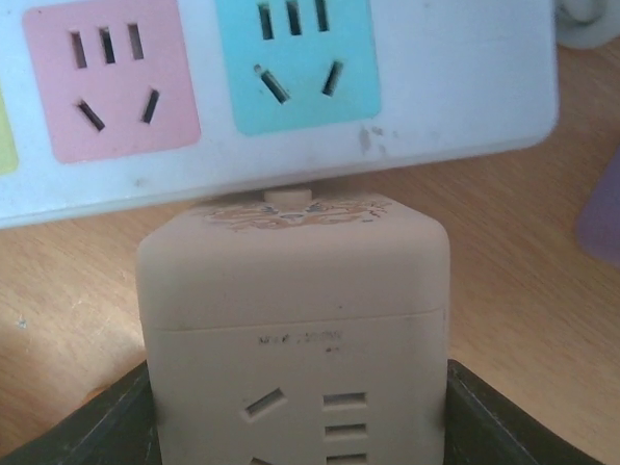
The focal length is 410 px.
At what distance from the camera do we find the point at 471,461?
7.2 cm

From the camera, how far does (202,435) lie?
0.071 metres

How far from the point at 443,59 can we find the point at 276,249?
62 millimetres

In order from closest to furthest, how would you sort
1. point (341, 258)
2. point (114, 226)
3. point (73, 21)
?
point (341, 258), point (73, 21), point (114, 226)

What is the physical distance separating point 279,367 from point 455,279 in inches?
3.31

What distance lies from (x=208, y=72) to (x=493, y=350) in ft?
0.402

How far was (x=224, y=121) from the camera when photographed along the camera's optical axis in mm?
91

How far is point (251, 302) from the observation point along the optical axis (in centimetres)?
6.5

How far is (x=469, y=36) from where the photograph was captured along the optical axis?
0.093 m

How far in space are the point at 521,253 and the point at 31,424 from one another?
0.168 metres

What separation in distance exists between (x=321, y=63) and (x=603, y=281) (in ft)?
0.392

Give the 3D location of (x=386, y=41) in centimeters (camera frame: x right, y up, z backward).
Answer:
(1.7, 4.3, -9.2)

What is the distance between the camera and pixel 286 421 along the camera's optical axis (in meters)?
0.070

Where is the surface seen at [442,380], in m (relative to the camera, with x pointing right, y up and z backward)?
(0.024, -0.026, -0.073)

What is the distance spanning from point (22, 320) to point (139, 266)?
0.285ft

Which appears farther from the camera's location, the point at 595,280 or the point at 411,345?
the point at 595,280

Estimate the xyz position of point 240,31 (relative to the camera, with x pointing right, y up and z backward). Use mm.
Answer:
(-15, 44, -89)

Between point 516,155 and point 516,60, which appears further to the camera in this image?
point 516,155

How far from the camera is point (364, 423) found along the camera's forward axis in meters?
0.071

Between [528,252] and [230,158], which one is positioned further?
[528,252]

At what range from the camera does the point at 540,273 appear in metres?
0.135

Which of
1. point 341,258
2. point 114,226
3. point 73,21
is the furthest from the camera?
point 114,226

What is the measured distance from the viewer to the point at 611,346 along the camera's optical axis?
0.464ft
